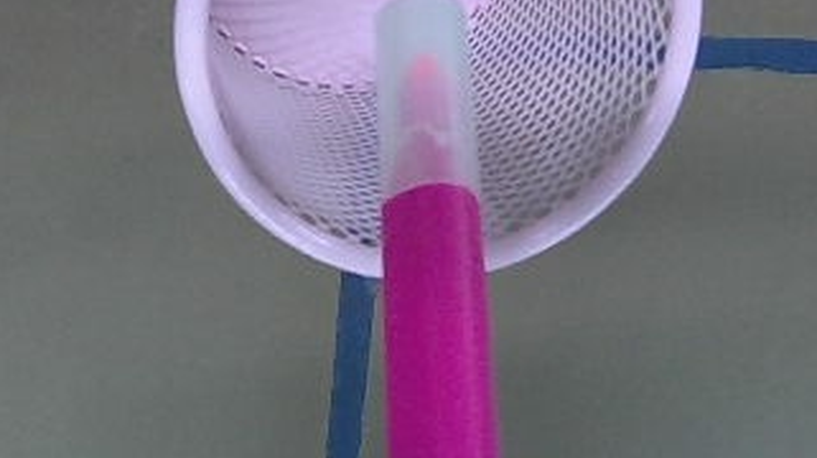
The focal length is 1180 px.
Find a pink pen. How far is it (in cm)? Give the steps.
Position in the image: (436, 339)
Endpoints: (385, 373), (491, 365)
Apparent size = sqrt((491 - 385)**2 + (373 - 365)**2) = 106 px
True size ~ 1.5 cm
Depth = focal length * true size / apparent size = 1180 * 1.5 / 106 = 16.7 cm
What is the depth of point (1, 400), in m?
0.313
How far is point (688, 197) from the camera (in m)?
0.334
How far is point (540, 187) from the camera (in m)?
0.223
